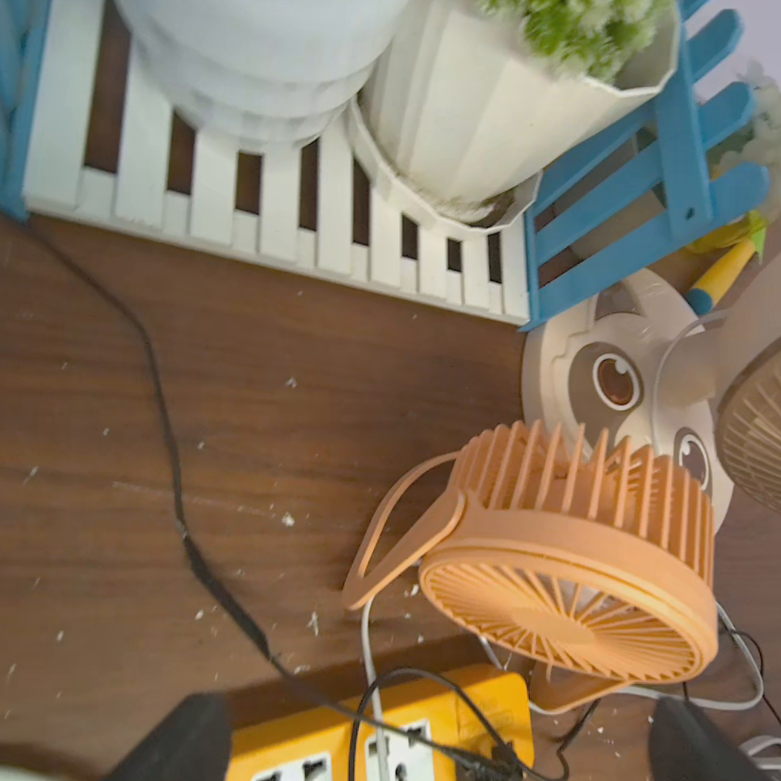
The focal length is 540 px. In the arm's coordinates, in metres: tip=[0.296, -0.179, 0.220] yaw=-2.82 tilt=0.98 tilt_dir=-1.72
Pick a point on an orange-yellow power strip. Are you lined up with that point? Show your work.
Orange-yellow power strip: at (291, 750)
Going straight down, the gripper lands at: (195, 648)
Offset right in the image ≈ 0.036 m
Offset up in the image ≈ -0.036 m
Image right, in the arm's axes = (cos(yaw), sin(yaw)) = (cos(-2.82), sin(-2.82)) = (-0.949, -0.316)
Image up, in the arm's axes = (-sin(yaw), cos(yaw)) = (0.316, -0.949)
Move = offset right * image right + offset up * image up = 0.036 * (-0.949, -0.316) + (-0.036) * (0.316, -0.949) = (-0.046, 0.023) m
New position = tip + move = (0.296, -0.179) + (-0.046, 0.023) = (0.250, -0.156) m
Distance to move = sqrt((-0.046)^2 + 0.023^2) = 0.051 m
Lined up (within 0.02 m)? 0.051 >= 0.02, so no
